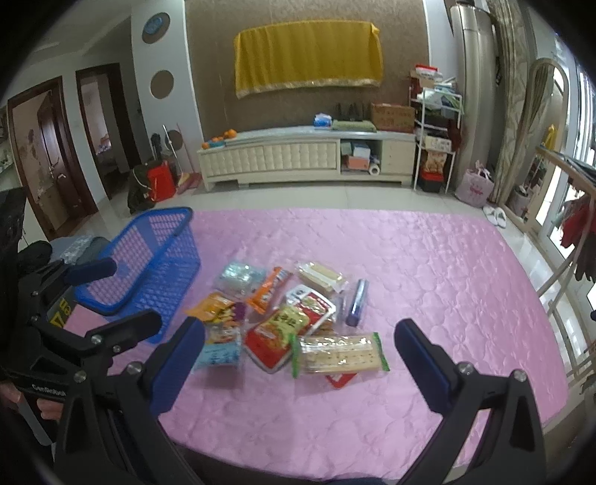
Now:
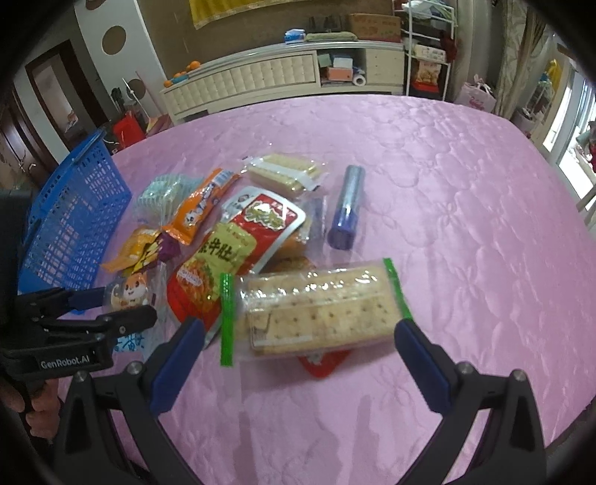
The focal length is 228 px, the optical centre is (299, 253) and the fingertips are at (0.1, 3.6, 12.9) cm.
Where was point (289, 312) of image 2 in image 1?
[326, 354]
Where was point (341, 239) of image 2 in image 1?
[352, 321]
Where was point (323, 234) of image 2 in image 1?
[343, 318]
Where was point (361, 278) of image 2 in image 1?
[361, 341]
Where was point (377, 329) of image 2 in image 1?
[368, 365]
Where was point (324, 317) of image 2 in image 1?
[343, 357]
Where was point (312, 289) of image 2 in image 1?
[337, 344]
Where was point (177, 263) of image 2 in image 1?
[255, 324]
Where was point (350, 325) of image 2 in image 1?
[355, 361]
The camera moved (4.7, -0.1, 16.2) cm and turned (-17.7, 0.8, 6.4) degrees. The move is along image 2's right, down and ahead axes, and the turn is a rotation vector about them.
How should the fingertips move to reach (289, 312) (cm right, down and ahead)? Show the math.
In image 1: (326, 354)
Lens distortion: too large to triangulate
Estimated depth ≈ 14.0 cm
Right of the camera = (x - centre x) · depth / focal length = (289 - 299) · 14.0 / 228 = -0.6 cm
Down from the camera = (y - centre y) · depth / focal length = (312 - 253) · 14.0 / 228 = 3.6 cm
Offset = (right, down, depth) - fingertips = (-0.6, 3.6, 14.0) - (0.1, 3.6, 12.9) = (-0.7, 0.0, 1.1) cm
Between the fingers? maybe
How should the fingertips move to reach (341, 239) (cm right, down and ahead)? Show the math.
In image 1: (352, 321)
Lens distortion: small
Without the rotation = (352, 321) rotated by (17.7, -0.8, -6.4) degrees = (350, 243)
Parallax in x = 350 - 341 = 9 px, too small to triangulate
Estimated depth ≈ 17.0 cm
Right of the camera = (x - centre x) · depth / focal length = (341 - 299) · 17.0 / 228 = 3.1 cm
Down from the camera = (y - centre y) · depth / focal length = (239 - 253) · 17.0 / 228 = -1.0 cm
Offset = (right, down, depth) - fingertips = (3.1, -1.0, 17.0) - (0.1, 3.6, 12.9) = (3.0, -4.6, 4.1) cm
Between the fingers? no
